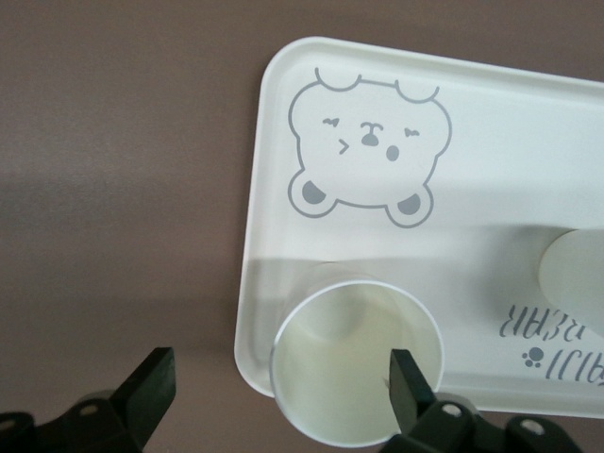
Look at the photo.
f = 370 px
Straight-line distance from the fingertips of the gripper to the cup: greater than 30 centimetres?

no

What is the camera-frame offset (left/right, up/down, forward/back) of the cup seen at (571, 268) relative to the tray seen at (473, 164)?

5.6 centimetres right, 6.6 centimetres down, 1.1 centimetres back

